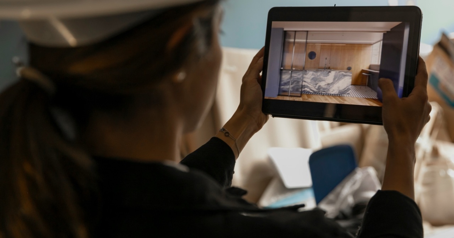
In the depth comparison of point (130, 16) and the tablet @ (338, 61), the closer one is point (130, 16).
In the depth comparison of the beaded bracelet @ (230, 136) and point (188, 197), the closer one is point (188, 197).
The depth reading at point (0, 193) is 59.0 centimeters.
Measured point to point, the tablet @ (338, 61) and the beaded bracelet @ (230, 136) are 21.4 centimeters apart.
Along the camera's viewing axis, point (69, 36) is 55.1 centimeters out.
